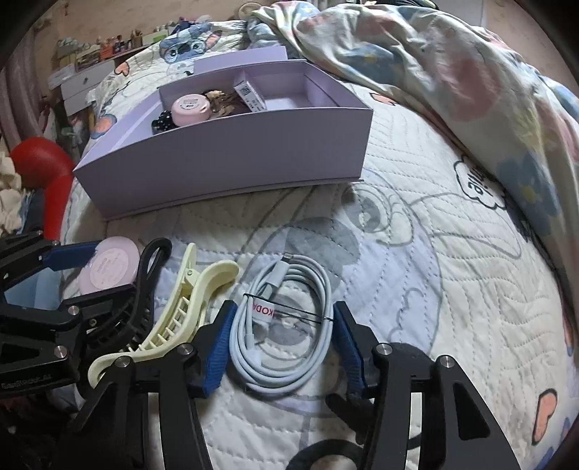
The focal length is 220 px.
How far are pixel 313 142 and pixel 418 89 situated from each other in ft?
1.018

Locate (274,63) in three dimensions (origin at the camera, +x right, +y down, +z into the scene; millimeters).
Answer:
(-16, -256, 233)

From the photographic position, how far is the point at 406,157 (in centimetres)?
19.5

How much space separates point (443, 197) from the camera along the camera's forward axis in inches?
6.66

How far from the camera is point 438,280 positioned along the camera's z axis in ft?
0.428

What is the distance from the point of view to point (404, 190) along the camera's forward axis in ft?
0.565

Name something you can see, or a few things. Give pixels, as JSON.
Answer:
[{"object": "coiled white charging cable", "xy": [286, 325]}]

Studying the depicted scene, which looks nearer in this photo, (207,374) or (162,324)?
(207,374)

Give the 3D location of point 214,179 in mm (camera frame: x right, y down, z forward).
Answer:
(-48, -46, 141)

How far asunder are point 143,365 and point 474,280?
0.214 meters

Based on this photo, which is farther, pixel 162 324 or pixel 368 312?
pixel 368 312

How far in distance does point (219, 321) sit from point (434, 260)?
14.9cm

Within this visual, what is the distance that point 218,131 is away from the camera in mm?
114

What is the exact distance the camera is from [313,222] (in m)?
0.149

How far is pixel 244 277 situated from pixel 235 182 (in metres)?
0.066

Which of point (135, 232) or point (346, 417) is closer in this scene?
point (346, 417)

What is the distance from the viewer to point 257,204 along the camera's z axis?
0.153 metres

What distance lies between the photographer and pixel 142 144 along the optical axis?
0.108 metres
